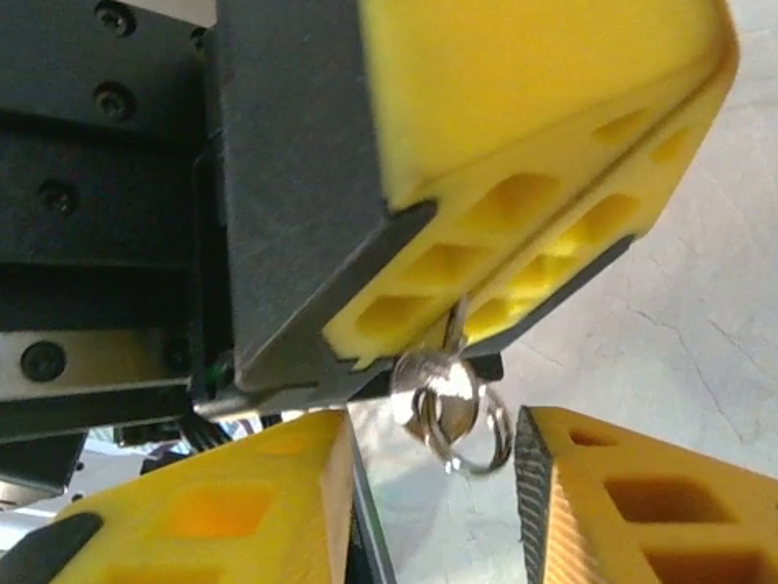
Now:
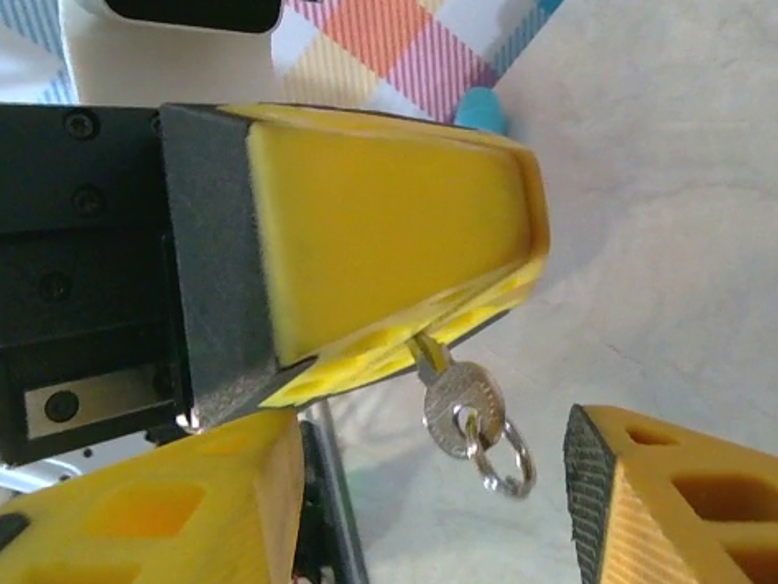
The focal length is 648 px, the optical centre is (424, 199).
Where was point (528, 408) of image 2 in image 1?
[555, 395]
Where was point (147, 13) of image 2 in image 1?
moved
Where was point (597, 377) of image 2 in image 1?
[629, 350]
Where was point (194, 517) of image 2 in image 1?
on the gripper
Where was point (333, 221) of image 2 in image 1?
moved
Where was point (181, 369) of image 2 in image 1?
moved
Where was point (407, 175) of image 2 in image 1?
moved
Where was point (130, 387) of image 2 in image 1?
moved
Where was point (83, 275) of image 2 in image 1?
moved
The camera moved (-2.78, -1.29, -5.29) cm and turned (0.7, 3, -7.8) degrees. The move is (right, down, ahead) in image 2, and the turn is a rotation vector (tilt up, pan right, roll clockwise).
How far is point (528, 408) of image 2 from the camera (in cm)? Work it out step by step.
In image 1: (555, 395)
Lens distortion: small
With the camera's turn undone = (555, 395) rotated by (-0.7, -3, 7.8) degrees = (492, 416)
Shift in x = 492 − 528 = -36 px
Pixels from centre = 492 − 424 = 68 px
Depth = (focal length × move right − pixels from centre × move ahead) / shift = (648 × (-2.78) − 68 × (-5.29)) / (-36) = (-1801.44 − (-359.72)) / (-36) = -1441.72 / (-36) = 40.0 cm
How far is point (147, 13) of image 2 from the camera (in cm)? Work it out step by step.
In image 1: it moved, so can't triangulate
Depth ≈ 13.7 cm
